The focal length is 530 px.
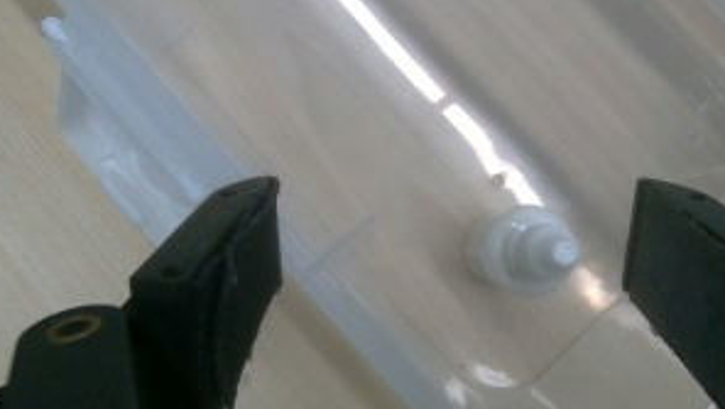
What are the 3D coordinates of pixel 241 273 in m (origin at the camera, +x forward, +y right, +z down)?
(0.083, -0.018, 0.010)

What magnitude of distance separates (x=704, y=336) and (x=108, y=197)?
0.734ft

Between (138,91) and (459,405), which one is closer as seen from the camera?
(138,91)

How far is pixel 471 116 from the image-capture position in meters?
0.231

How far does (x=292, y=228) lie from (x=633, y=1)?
186 mm

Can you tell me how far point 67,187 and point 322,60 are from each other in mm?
121

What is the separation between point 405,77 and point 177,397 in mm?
185

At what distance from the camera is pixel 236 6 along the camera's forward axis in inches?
9.35

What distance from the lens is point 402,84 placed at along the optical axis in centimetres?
23.3

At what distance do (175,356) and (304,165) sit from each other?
0.164 metres

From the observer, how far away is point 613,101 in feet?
0.753

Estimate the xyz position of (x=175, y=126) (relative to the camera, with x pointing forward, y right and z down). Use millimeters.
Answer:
(134, -46, -19)

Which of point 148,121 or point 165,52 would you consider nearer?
point 148,121

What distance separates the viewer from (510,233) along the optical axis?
0.167m

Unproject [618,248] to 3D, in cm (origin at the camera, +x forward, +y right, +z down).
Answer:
(22.5, 11.2, 1.9)

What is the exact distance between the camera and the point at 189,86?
23.6cm

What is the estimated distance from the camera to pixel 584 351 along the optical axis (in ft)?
0.732

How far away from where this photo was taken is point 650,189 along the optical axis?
92 millimetres

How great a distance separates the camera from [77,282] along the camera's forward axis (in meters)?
0.231

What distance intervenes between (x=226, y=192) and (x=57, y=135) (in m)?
0.178

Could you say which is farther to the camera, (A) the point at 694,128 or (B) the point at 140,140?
(A) the point at 694,128
